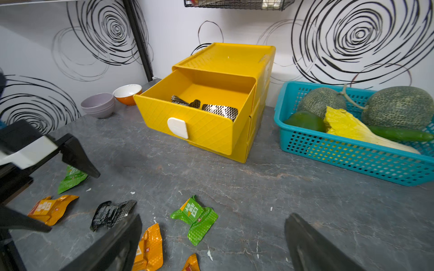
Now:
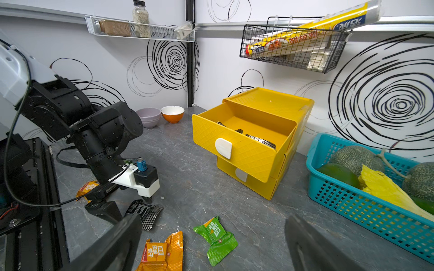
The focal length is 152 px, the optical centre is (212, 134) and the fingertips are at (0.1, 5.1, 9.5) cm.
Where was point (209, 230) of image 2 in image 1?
[186, 213]
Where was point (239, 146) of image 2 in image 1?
[194, 122]
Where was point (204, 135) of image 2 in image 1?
[155, 117]
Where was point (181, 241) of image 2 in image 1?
[158, 233]
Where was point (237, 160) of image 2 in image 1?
[197, 137]
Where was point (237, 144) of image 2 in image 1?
[191, 121]
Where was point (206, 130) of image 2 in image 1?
[155, 110]
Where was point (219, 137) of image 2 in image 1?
[170, 117]
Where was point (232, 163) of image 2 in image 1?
[193, 141]
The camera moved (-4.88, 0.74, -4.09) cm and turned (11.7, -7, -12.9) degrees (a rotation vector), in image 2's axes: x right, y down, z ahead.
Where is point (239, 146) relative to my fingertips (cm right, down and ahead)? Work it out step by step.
Same point in image 1: (194, 122)
Lens distortion: small
With the camera's turn undone = (194, 122) rotated by (-11.7, 7, 12.9) degrees = (212, 151)
Shift in x = 212 − 239 = -27 px
Pixels from centre = 212 − 212 = 0 px
Depth = (focal length × move right − pixels from centre × move ahead) ÷ shift = (152 × (-4.88) − 0 × (-4.09)) ÷ (-27) = (-741.76 − 0) ÷ (-27) = -741.76 ÷ (-27) = 27.5 cm
Right of the camera ≈ 4.8 cm
Down from the camera ≈ 2.0 cm
Offset = (right, down, depth) − fingertips = (4.8, 2.0, 27.5) − (0.1, 5.1, 9.5) = (4.7, -3.1, 18.0) cm
Would the fingertips close on that exact spot? no
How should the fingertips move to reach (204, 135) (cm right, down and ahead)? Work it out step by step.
Same point in image 1: (155, 117)
Lens distortion: small
With the camera's turn undone = (155, 117) rotated by (-11.7, 7, 12.9) degrees = (177, 138)
Shift in x = 177 − 204 = -27 px
Pixels from centre = 177 − 212 = -35 px
Depth = (focal length × move right − pixels from centre × move ahead) ÷ shift = (152 × (-4.88) − (-35) × (-4.09)) ÷ (-27) = (-741.76 − 143.15) ÷ (-27) = -884.91 ÷ (-27) = 32.8 cm
Right of the camera = (x − centre x) × depth ÷ focal length = (204 − 212) × 32.8 ÷ 152 = -1.7 cm
Down from the camera = (y − centre y) × depth ÷ focal length = (135 − 134) × 32.8 ÷ 152 = 0.2 cm
Offset = (right, down, depth) − fingertips = (-1.7, 0.2, 32.8) − (0.1, 5.1, 9.5) = (-1.8, -4.9, 23.3) cm
Would the fingertips close on that exact spot? no
